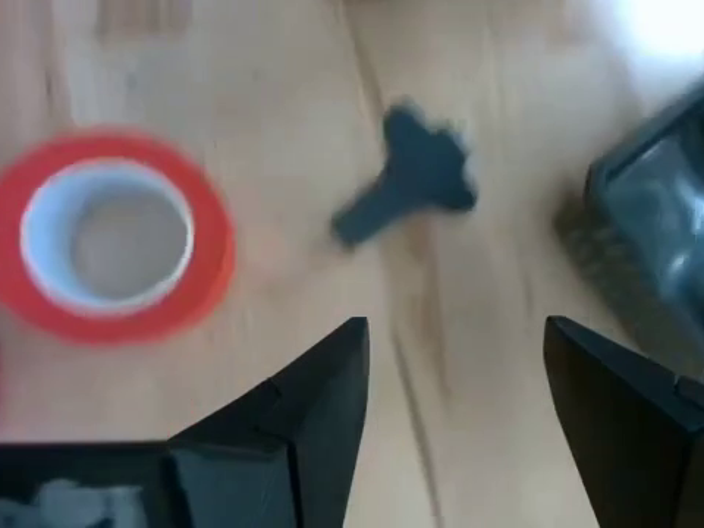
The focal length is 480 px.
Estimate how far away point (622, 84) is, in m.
0.21
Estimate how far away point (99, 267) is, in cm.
15.0
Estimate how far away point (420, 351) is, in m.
0.17
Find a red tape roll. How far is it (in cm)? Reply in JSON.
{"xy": [188, 298], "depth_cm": 13.5}
